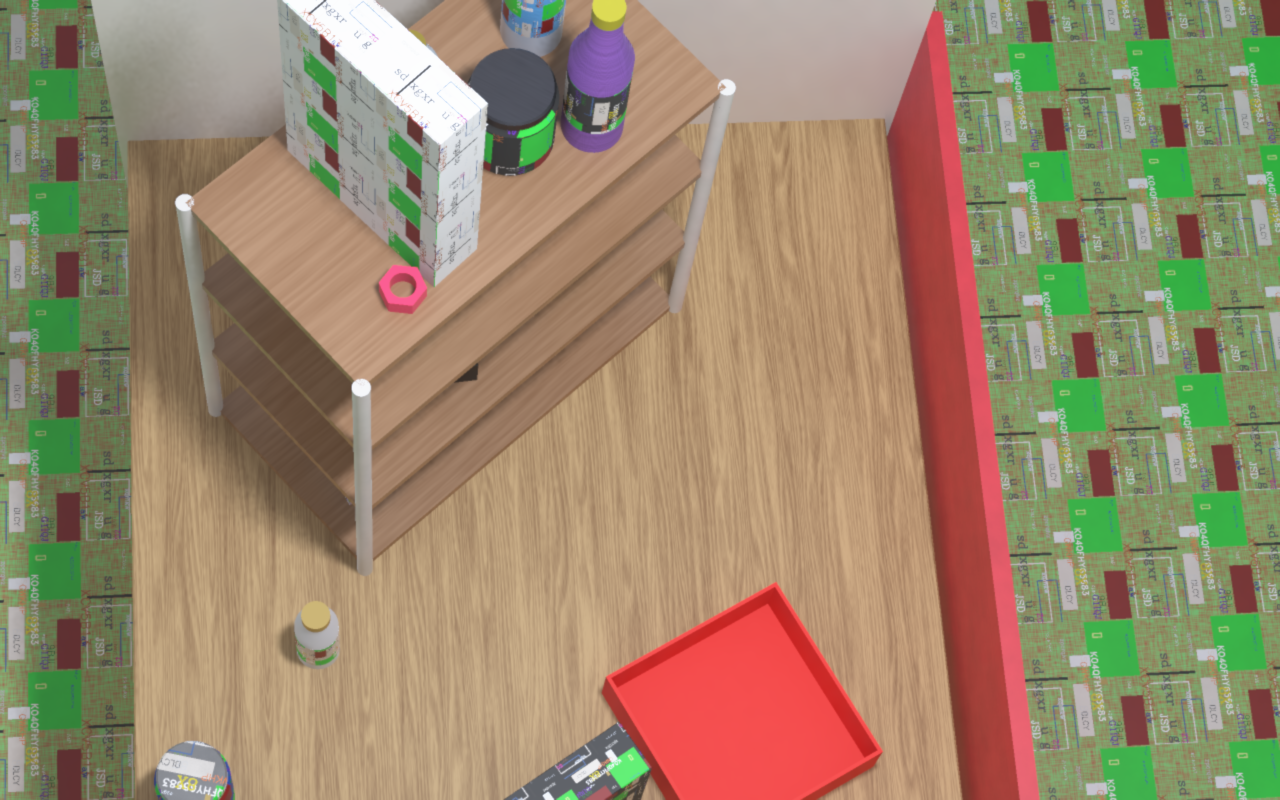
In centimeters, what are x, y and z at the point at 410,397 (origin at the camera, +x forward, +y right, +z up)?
(284.1, -22.4, 0.2)

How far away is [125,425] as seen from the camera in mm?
3862

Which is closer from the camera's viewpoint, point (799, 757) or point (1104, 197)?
point (799, 757)

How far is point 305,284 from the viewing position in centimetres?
268.4

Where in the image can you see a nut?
[402, 276]

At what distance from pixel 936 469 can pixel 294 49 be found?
1030 mm

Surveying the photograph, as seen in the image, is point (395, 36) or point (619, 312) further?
point (619, 312)

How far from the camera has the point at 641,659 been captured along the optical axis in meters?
3.076

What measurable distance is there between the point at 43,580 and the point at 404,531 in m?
0.810

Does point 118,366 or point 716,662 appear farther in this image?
point 118,366

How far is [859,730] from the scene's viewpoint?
3.088 metres

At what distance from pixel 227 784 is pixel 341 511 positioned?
1.148 ft

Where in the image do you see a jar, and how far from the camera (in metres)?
(516, 110), 2.647 metres

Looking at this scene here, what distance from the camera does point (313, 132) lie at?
263.6cm

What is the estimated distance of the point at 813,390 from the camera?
3.273 m

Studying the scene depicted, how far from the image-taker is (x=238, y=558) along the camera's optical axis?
3.148 m

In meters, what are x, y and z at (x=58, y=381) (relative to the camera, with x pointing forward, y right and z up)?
(3.877, -0.774, 0.025)

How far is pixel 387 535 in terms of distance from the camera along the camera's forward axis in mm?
3158

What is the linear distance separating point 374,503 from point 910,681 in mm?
625
